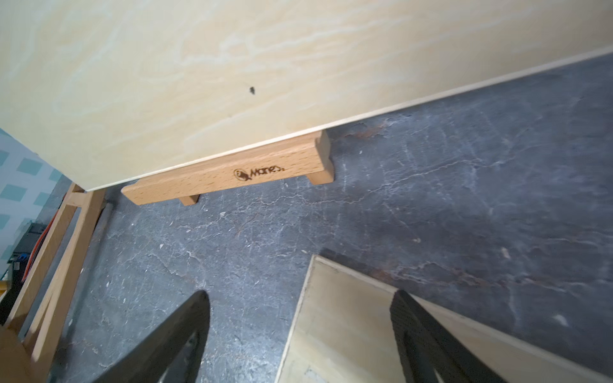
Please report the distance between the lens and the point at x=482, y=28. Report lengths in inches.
Depth: 3.7 inches.
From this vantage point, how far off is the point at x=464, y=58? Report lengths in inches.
Somewhere near 4.0 inches.
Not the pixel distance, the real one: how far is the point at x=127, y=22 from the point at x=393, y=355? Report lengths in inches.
Straight line: 8.9 inches.
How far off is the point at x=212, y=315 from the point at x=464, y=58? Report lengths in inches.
roughly 9.7 inches
